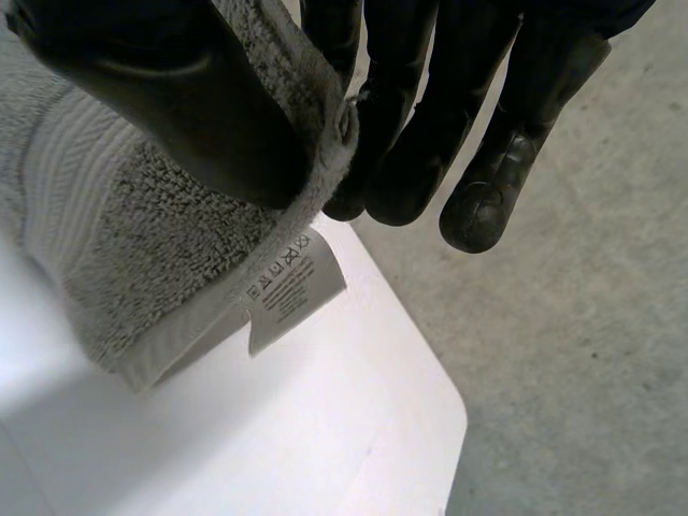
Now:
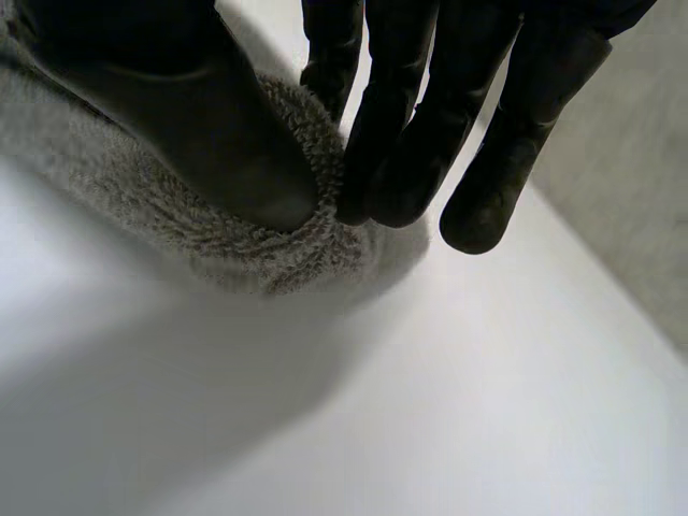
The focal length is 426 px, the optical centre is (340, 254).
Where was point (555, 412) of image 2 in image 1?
[258, 414]
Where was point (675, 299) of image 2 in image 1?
[439, 317]
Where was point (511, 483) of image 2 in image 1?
[180, 471]
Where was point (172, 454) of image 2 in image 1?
out of view
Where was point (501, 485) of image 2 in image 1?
[168, 473]
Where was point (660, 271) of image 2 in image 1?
[430, 294]
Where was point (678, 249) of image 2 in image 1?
[442, 277]
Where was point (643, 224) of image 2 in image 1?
[420, 254]
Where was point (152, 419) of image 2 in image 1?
out of view
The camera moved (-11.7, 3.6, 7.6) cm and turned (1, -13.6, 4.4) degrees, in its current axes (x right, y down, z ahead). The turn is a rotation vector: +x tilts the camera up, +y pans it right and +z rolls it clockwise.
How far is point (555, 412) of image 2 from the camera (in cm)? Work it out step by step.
Match in image 1: (258, 414)
Lens distortion: small
Without the rotation = (258, 414) rotated by (-1, 13.6, -4.4) degrees = (372, 422)
Shift in x = 372 − 555 = -183 px
Pixels from centre = 372 − 340 = 32 px
Depth = (focal length × move right − pixels from centre × move ahead) / shift = (426 × (-11.7) − 32 × 7.6) / (-183) = (-4984.2 − 243.2) / (-183) = -5227.4 / (-183) = 28.6 cm
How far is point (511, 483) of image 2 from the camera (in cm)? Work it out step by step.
Match in image 1: (180, 471)
Lens distortion: small
Without the rotation = (180, 471) rotated by (-1, 13.6, -4.4) degrees = (303, 476)
Shift in x = 303 − 511 = -208 px
Pixels from centre = 303 − 340 = -37 px
Depth = (focal length × move right − pixels from centre × move ahead) / shift = (426 × (-11.7) − (-37) × 7.6) / (-208) = (-4984.2 − (-281.2)) / (-208) = -4703 / (-208) = 22.6 cm
